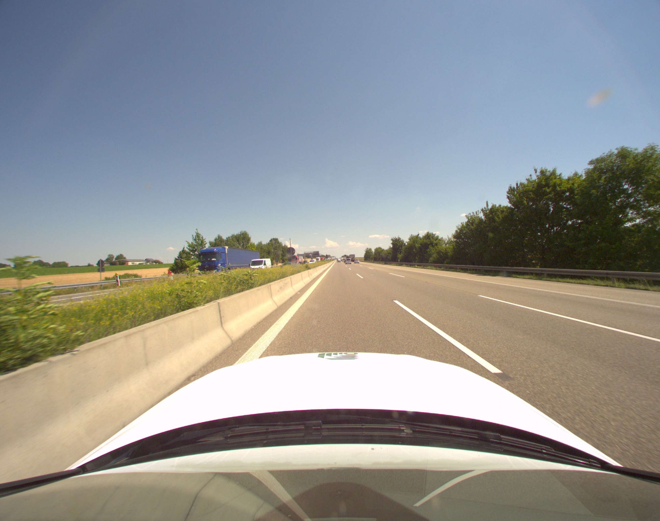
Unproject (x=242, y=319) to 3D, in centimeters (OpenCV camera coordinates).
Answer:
(-202, 131, 540)

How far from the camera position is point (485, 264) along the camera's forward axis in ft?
88.0

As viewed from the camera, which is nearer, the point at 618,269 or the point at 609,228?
the point at 618,269

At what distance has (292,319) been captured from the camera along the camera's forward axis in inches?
251

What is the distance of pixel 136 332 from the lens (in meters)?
2.70

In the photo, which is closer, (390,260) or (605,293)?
(605,293)

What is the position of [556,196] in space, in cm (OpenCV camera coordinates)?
(1772, -494, 1973)

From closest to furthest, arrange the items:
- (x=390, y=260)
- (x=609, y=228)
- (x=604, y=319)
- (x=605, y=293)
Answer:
1. (x=604, y=319)
2. (x=605, y=293)
3. (x=609, y=228)
4. (x=390, y=260)

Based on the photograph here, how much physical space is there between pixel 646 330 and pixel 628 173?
674 inches

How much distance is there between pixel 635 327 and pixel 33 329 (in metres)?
9.28

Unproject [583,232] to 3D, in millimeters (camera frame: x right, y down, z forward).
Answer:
(17157, -1770, 16987)

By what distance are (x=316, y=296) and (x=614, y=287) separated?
14.1 metres

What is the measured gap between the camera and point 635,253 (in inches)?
576

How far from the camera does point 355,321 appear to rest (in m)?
6.13

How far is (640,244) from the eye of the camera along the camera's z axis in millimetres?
13884

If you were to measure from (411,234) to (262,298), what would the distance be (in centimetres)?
5105

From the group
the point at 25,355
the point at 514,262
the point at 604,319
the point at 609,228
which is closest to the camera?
the point at 25,355

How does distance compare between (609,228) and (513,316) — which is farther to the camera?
(609,228)

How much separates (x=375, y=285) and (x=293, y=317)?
867cm

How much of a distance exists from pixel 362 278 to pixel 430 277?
545 centimetres

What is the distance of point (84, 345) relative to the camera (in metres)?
2.18

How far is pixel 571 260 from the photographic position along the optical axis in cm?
1793

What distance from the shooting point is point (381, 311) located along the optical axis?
23.4 ft
